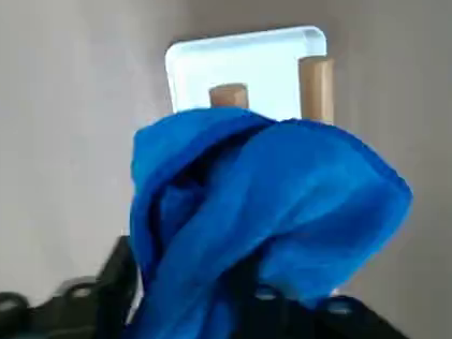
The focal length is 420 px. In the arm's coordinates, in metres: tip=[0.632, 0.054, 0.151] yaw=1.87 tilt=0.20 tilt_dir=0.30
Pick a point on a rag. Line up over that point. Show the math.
Rag: at (256, 230)
Going straight down, the gripper lands at: (187, 257)
Gap right in the picture ~ 0.023 m
Gap up in the picture ~ 0.023 m
Picture right, in the arm's axes = (cos(yaw), sin(yaw)) = (cos(1.87), sin(1.87)) = (-0.295, 0.956)
Picture up, in the arm's axes = (-sin(yaw), cos(yaw)) = (-0.956, -0.295)
Move = gap right * picture right + gap up * picture up = 0.023 * (-0.295, 0.956) + 0.023 * (-0.956, -0.295) = (-0.029, 0.015) m
Goal = tip + move = (0.632, 0.054) + (-0.029, 0.015) = (0.603, 0.069) m
Length of the move = sqrt((-0.029)**2 + 0.015**2) = 0.033 m
Already lined up (within 0.02 m)? 0.033 >= 0.02, so no
